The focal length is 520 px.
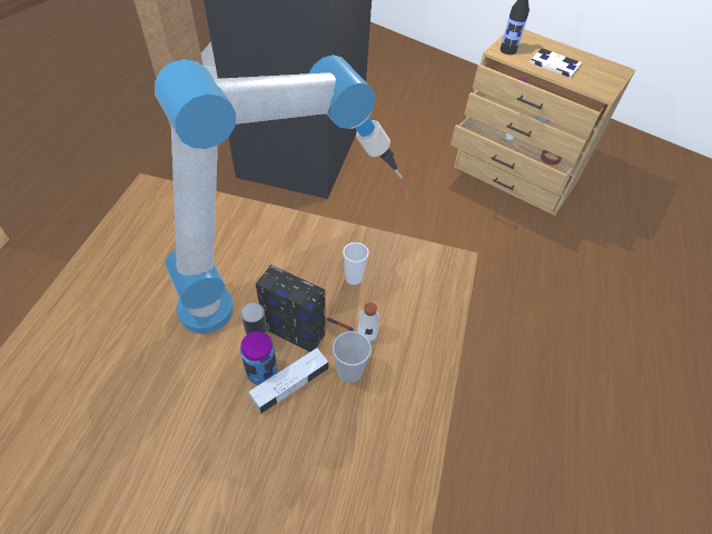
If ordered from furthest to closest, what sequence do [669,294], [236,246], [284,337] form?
[669,294] → [236,246] → [284,337]

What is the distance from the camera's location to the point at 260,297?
119.4cm

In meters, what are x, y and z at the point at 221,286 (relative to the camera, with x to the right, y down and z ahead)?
(-0.312, 0.045, 1.203)

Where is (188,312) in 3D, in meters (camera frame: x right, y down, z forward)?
(-0.418, 0.112, 1.292)

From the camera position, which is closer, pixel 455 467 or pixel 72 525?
pixel 72 525

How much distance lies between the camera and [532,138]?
2337mm

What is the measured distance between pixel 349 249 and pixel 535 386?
1144 mm

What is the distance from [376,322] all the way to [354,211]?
143.4cm

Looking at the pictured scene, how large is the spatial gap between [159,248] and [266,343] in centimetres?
52.3

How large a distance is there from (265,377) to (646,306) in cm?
190.6

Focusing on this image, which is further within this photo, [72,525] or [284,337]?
[284,337]

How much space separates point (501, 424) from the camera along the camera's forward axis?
1966 millimetres

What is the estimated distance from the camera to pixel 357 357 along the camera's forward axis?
1.250 m

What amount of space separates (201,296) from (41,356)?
425 millimetres

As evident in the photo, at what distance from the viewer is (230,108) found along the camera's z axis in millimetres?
873

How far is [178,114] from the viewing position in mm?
831

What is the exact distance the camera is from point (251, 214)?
155.2 cm

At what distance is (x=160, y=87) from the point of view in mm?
877

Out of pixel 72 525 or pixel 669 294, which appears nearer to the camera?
pixel 72 525

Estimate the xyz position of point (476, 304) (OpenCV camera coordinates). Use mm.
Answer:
(536, 166, 2299)

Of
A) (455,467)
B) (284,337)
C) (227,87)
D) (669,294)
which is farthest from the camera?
(669,294)

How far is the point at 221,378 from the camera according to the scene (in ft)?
4.018

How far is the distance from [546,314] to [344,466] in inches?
58.00
